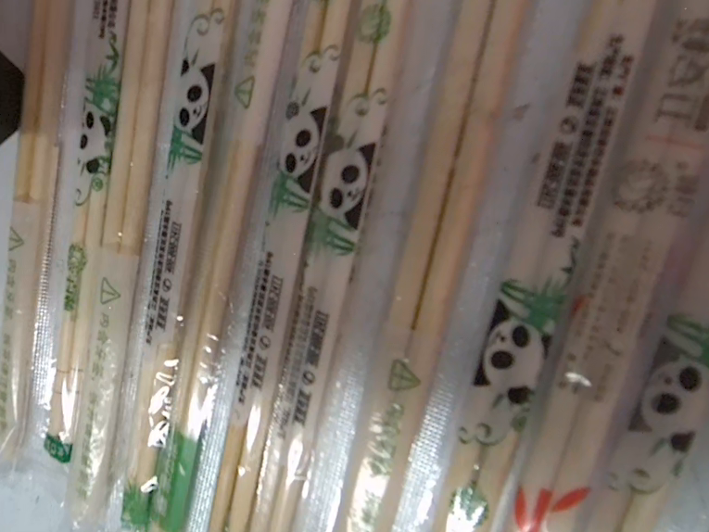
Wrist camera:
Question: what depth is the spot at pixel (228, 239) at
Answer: It's 153 mm away.

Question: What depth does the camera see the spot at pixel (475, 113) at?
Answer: Close to 144 mm.

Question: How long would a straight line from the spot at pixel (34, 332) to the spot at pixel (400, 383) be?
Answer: About 106 mm.

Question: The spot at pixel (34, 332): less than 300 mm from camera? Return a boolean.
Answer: True

